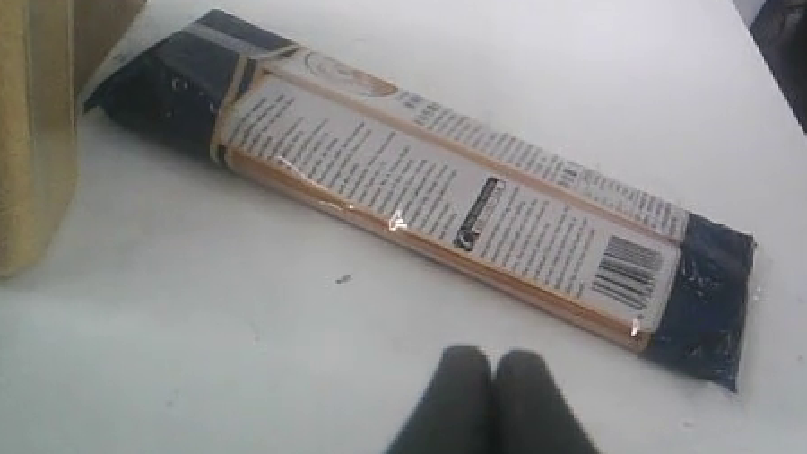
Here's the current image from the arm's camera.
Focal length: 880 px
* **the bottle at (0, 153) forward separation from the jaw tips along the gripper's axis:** 0.166 m
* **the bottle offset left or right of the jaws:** 0.153 m left
